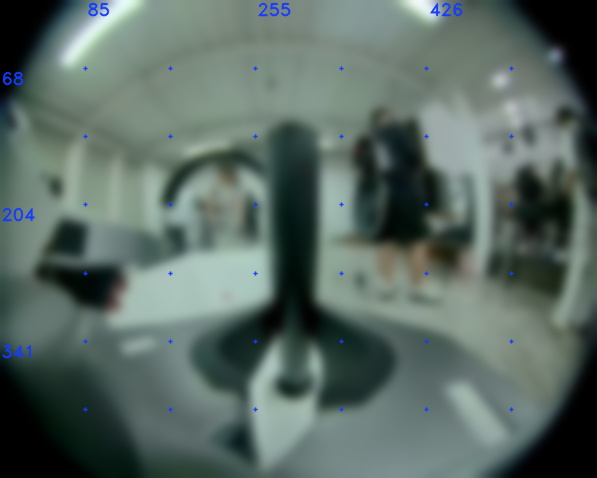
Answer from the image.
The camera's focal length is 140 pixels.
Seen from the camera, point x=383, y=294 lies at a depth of 1.15 m.
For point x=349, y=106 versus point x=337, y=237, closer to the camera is point x=349, y=106.
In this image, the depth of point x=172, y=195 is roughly 0.19 m.
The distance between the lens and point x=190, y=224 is 2.98 m.
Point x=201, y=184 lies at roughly 3.86 m from the camera.
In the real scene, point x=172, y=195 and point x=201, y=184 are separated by 4.91 m, point to point.
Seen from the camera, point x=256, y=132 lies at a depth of 2.64 m.
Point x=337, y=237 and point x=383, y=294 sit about 3.44 m from each other.
